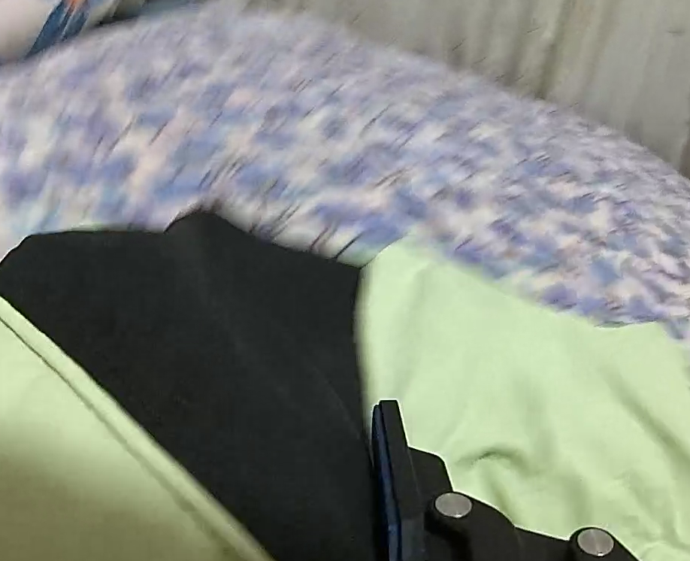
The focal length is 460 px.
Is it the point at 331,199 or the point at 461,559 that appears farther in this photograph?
the point at 331,199

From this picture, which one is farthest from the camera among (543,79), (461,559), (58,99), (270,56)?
(543,79)

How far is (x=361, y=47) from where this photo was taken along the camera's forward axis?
959 mm

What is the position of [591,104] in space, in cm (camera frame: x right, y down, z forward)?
(70.4, -50.9, 112.8)

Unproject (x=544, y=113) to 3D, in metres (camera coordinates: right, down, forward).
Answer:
(0.463, -0.390, 0.959)

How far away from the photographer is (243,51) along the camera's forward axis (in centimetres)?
66.2

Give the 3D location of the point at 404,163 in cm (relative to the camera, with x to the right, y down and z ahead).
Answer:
(6.4, -12.6, 48.8)

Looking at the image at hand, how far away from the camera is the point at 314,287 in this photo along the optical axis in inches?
10.19

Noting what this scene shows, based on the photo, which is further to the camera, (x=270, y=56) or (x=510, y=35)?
(x=510, y=35)

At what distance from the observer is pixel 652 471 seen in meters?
0.201

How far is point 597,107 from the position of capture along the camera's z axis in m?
1.127

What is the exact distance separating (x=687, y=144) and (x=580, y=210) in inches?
39.86

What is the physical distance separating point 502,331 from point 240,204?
22.8cm

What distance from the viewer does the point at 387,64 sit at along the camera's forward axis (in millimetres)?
874

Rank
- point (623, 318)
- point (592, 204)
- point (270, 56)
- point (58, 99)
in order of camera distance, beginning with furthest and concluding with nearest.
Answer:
point (270, 56)
point (592, 204)
point (58, 99)
point (623, 318)

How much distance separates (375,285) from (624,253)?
0.394 m

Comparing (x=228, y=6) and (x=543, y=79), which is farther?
(x=543, y=79)

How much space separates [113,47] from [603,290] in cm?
71.9

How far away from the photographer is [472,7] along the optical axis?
1071 millimetres

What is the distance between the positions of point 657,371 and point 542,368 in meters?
0.112

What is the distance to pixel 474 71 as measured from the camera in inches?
46.41

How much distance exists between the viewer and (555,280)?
1.279 feet

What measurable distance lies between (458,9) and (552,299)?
105.4cm
